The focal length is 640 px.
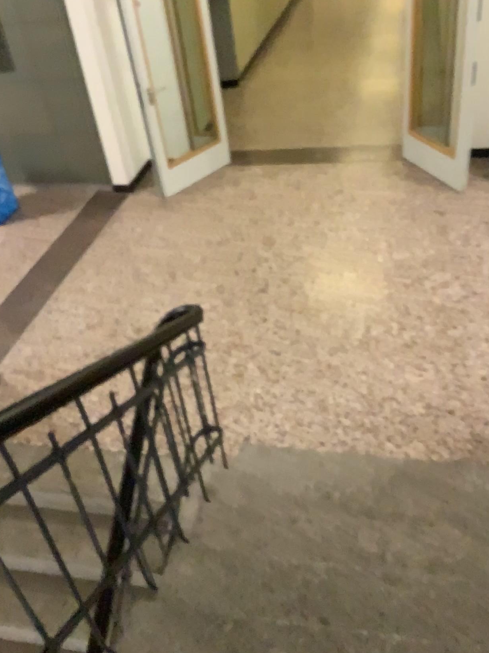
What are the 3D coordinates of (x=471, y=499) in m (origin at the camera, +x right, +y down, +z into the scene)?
(0.96, 0.73, 2.72)

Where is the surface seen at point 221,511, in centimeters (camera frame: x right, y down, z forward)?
(-10, 77, 269)

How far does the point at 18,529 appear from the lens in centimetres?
331

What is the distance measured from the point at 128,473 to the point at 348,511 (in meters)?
0.98

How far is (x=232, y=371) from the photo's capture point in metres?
4.06

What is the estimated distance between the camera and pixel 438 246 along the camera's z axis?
4882 millimetres

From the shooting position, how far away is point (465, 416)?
352 centimetres

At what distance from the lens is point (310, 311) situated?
14.6 ft

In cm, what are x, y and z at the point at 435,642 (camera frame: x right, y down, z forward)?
(56, 93, 190)

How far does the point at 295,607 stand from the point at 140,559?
591mm

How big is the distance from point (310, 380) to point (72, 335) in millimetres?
1748

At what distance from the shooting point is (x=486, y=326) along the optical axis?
4.10 m

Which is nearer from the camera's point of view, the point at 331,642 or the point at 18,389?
the point at 331,642

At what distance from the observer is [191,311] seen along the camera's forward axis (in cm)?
271

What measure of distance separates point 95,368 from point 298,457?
1.58 meters

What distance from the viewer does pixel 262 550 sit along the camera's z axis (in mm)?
2407

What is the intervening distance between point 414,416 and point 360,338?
0.75 metres

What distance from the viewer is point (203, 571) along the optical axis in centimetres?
229

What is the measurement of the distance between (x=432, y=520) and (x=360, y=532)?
306mm
